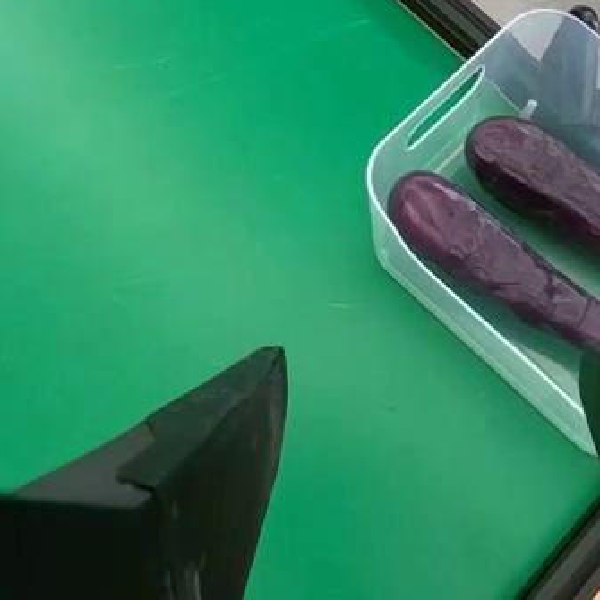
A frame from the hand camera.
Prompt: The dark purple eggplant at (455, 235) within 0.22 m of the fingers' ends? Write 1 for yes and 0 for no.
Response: 1

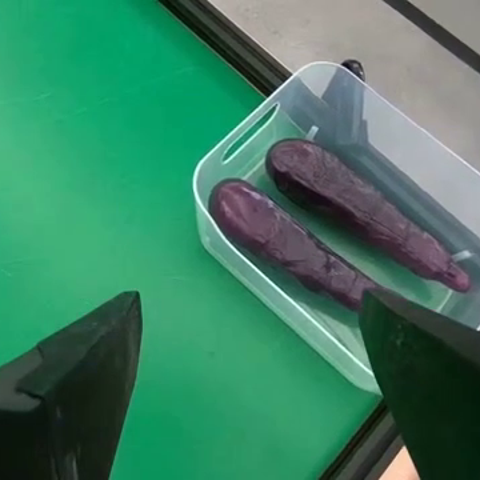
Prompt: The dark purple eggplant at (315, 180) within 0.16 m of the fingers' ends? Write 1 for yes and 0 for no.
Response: 0

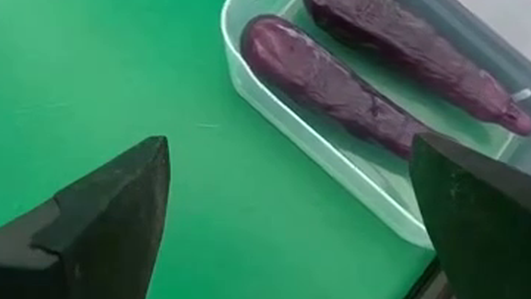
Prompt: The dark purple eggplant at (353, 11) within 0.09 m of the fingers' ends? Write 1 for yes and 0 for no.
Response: 0

